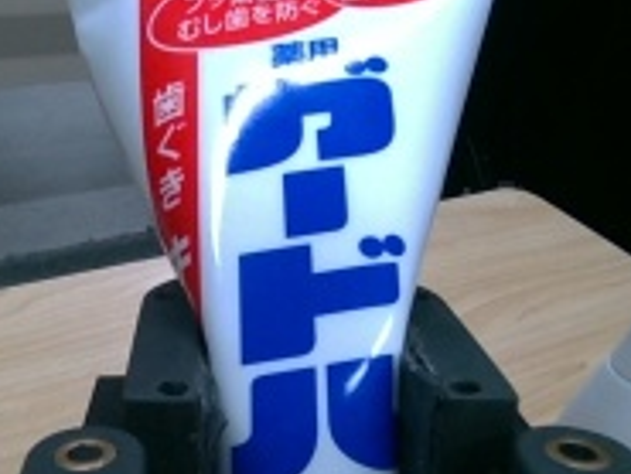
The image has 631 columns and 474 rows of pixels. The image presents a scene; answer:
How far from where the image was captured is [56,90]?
6.548 ft

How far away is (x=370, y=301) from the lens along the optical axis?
0.087 meters

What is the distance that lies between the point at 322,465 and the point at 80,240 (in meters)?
1.418

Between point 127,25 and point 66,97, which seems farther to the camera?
point 66,97

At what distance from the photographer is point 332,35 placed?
86 millimetres

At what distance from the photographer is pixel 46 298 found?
0.409 meters

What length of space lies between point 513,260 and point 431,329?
465 mm

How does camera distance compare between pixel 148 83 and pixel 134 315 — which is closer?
pixel 148 83

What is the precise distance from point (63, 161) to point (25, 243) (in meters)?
0.352

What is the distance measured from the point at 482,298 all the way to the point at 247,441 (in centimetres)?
42.6

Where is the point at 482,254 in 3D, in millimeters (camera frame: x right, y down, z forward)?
(114, 13, 541)

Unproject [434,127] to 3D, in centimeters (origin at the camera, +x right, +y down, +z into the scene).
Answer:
(1.4, -1.3, 9.1)

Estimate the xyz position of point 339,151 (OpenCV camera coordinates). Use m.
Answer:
(0.002, -0.009, 0.086)

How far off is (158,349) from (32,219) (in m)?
1.479

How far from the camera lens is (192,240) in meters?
0.084

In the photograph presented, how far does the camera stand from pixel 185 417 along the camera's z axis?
0.074 m

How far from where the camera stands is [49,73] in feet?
4.306

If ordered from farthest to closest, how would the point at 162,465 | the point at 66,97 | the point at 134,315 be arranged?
1. the point at 66,97
2. the point at 134,315
3. the point at 162,465

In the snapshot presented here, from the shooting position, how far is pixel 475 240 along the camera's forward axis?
1.819 ft

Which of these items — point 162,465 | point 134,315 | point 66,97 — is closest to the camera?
point 162,465

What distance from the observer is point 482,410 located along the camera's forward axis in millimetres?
79

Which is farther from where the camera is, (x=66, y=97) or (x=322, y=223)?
(x=66, y=97)

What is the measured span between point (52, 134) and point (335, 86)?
71.89 inches
